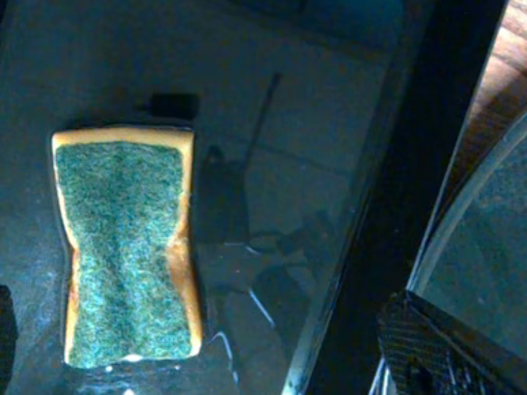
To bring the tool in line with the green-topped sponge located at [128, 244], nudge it left.
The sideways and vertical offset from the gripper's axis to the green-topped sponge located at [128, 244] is 3 cm to the left and 3 cm down.
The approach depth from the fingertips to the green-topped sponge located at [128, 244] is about 6 cm.
